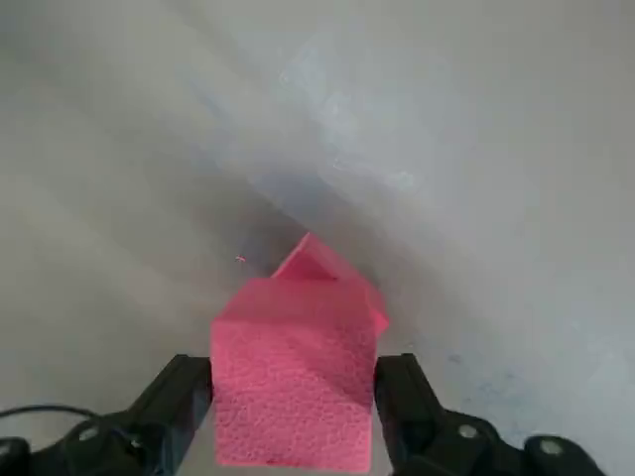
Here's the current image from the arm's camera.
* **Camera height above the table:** 0.249 m.
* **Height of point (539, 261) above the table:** 0.000 m.
